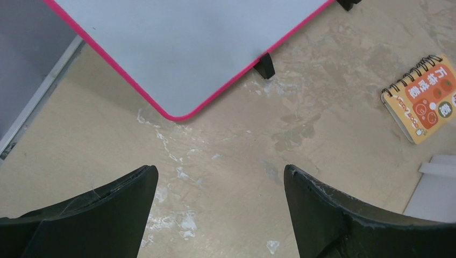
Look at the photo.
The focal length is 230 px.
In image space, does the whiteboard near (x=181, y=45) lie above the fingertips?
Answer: Yes.
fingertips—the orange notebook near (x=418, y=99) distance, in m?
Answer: 0.303 m.
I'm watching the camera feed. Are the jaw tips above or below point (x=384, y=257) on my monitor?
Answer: Above.
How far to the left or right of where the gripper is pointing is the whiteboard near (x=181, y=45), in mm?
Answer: 41 mm to the left.
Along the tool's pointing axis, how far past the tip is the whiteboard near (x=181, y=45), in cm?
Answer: 13.0 cm.
